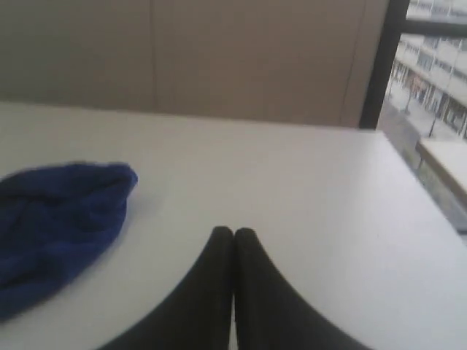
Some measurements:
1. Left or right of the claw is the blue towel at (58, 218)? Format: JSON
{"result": "left"}
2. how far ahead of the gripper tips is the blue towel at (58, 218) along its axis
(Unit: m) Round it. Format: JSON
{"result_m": 0.25}
